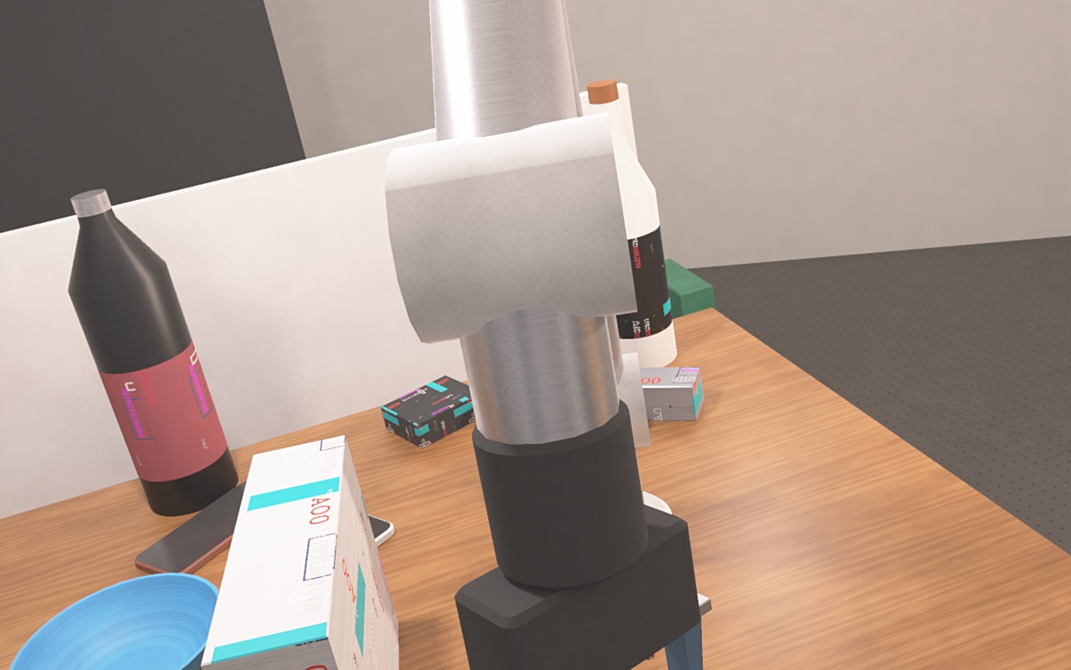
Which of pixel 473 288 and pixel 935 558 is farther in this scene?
pixel 935 558

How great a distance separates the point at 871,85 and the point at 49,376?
2.420 meters

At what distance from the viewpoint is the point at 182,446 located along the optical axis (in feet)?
3.221

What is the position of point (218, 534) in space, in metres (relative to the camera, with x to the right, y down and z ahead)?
(-0.287, 0.181, 0.946)

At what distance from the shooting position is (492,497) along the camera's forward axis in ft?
1.245

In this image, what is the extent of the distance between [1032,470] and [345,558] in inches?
69.46

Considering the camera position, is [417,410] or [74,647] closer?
[74,647]

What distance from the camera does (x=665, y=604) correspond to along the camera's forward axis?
0.412 m

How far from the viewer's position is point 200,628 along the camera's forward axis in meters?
0.810

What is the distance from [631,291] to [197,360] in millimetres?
740

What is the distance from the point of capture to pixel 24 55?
6.028ft

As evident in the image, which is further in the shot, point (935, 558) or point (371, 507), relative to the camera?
point (371, 507)

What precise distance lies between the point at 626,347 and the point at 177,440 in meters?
0.457

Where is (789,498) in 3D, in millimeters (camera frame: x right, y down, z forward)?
(208, 134, 855)

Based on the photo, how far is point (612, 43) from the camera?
305.9 cm

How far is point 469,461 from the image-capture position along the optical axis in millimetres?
1004

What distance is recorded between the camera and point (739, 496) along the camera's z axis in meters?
0.871
